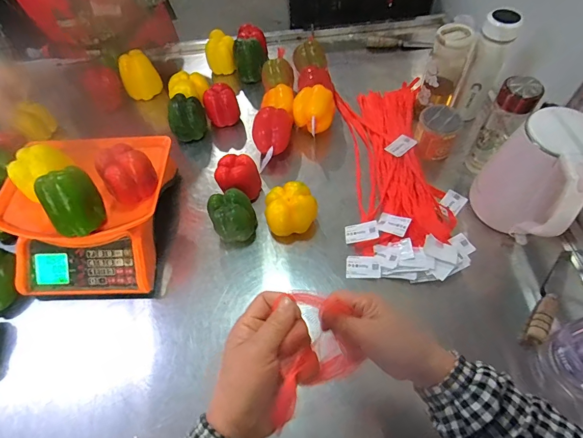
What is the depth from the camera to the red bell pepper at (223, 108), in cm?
85.3
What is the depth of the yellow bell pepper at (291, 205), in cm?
69.0
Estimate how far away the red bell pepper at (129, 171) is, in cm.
59.3
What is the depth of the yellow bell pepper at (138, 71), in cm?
92.6
